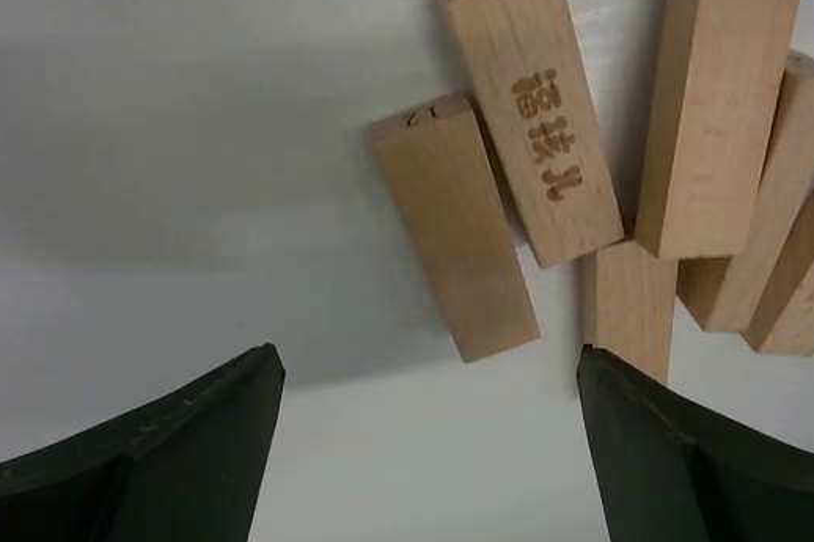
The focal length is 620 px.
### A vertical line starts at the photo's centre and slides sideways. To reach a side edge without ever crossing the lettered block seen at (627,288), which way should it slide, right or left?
left

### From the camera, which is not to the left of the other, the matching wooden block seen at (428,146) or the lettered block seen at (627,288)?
the lettered block

